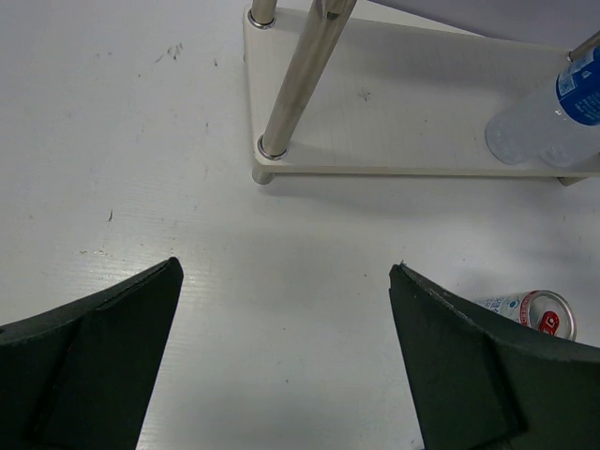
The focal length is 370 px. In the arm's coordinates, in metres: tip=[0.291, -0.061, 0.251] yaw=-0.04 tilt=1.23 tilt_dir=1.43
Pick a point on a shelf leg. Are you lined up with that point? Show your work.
Shelf leg: pixel (328, 14)
Where the gripper would land, going straight down: (228, 319)
Gap right in the picture ≈ 0.020 m
Gap up in the picture ≈ 0.145 m
Picture right, in the arm's axes = (cos(yaw), sin(yaw)) = (cos(-0.04), sin(-0.04)) = (0.999, -0.040)
Picture up, in the arm's axes = (-sin(yaw), cos(yaw)) = (0.040, 0.999)
Move = gap right * picture right + gap up * picture up = 0.020 * (0.999, -0.040) + 0.145 * (0.040, 0.999) = (0.026, 0.144) m
Goal = tip + move = (0.291, -0.061) + (0.026, 0.144) = (0.317, 0.083) m
Length of the move = sqrt(0.026^2 + 0.144^2) = 0.146 m
Lined up (within 0.02 m)? 0.146 >= 0.02, so no
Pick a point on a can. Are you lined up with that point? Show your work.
Can: pixel (545, 311)
Where the gripper would land, going straight down: (228, 319)
Gap right in the picture ≈ 0.252 m
Gap up in the picture ≈ 0.004 m
Picture right, in the arm's axes = (cos(yaw), sin(yaw)) = (cos(-0.04), sin(-0.04)) = (0.999, -0.040)
Picture up, in the arm's axes = (-sin(yaw), cos(yaw)) = (0.040, 0.999)
Move = gap right * picture right + gap up * picture up = 0.252 * (0.999, -0.040) + 0.004 * (0.040, 0.999) = (0.252, -0.006) m
Goal = tip + move = (0.291, -0.061) + (0.252, -0.006) = (0.543, -0.067) m
Length of the move = sqrt(0.252^2 + (-0.006)^2) = 0.252 m
Lined up (within 0.02 m)? 0.252 >= 0.02, so no
